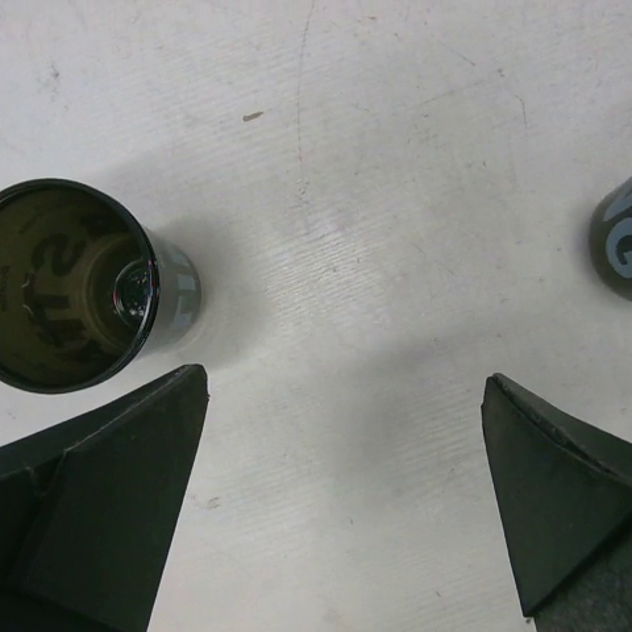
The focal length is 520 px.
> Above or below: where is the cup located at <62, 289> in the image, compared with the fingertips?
above
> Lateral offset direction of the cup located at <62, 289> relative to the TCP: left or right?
left
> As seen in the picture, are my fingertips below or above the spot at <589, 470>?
above
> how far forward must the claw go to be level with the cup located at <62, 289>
~0.102 metres
